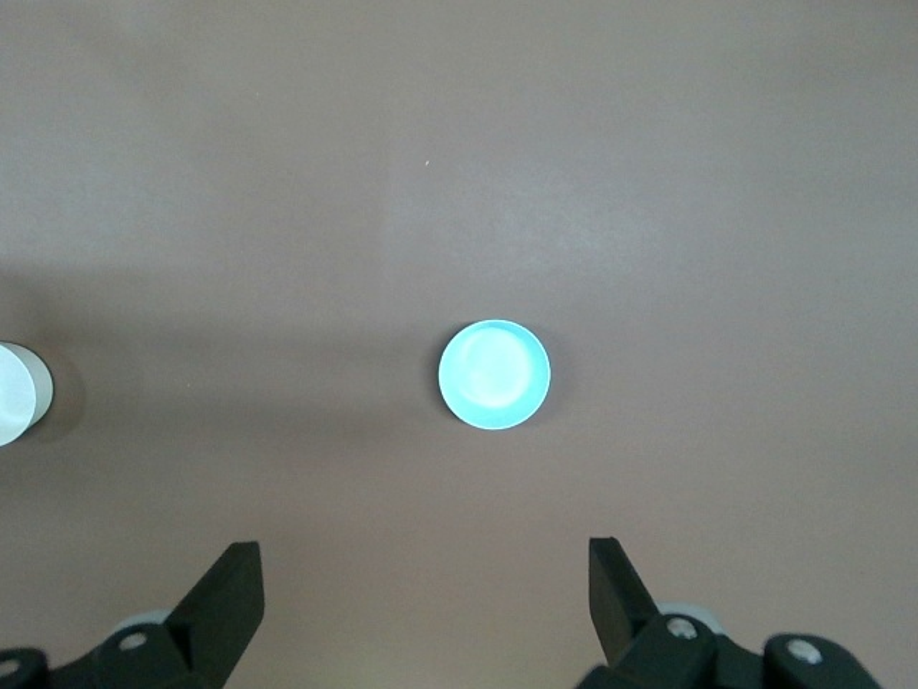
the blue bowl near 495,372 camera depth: 62 centimeters
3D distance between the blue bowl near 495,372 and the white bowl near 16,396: 51 centimeters
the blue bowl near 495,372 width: 13 centimeters
